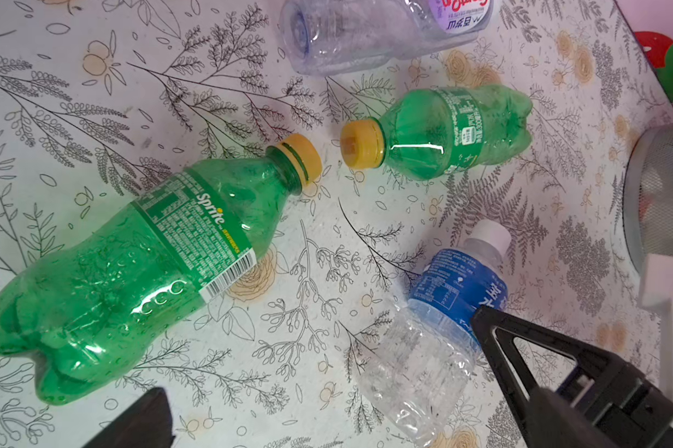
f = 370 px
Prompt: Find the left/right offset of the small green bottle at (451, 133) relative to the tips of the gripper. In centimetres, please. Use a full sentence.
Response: The lateral offset of the small green bottle at (451, 133) from the gripper fingertips is 7.0 centimetres to the right.

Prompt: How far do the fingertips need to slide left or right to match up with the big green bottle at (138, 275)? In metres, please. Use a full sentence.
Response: The side offset from the fingertips to the big green bottle at (138, 275) works out to 0.091 metres to the left.

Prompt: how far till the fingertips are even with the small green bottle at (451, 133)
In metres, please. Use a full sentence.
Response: The gripper's remaining advance to be level with the small green bottle at (451, 133) is 0.177 metres.

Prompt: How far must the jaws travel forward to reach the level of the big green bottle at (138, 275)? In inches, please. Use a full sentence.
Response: The axial distance from the jaws to the big green bottle at (138, 275) is 2.7 inches.

